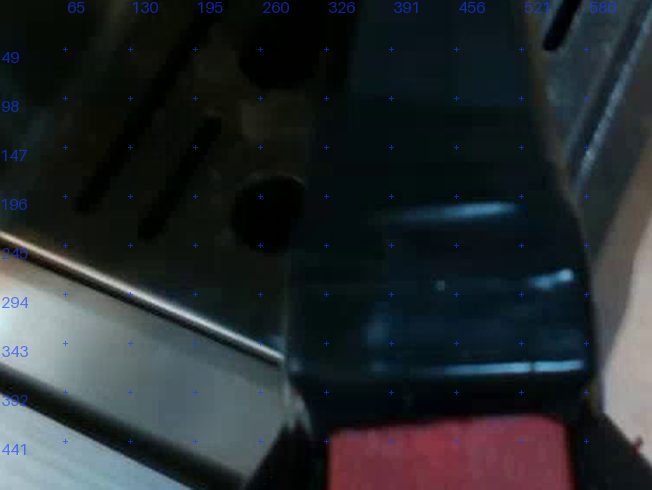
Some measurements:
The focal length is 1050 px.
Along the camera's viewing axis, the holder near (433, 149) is 9.4 centimeters out.
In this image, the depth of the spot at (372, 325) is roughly 8.6 centimeters.
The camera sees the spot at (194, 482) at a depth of 21.6 centimeters.
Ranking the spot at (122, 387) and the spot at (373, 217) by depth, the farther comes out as the spot at (122, 387).
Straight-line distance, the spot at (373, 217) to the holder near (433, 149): 0.9 centimeters.
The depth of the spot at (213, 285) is 22.4 centimeters.
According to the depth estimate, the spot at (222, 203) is 23.3 centimeters from the camera.
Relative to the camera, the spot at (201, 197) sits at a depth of 23.4 centimeters.
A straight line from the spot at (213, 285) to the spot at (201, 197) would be 2.1 centimeters long.
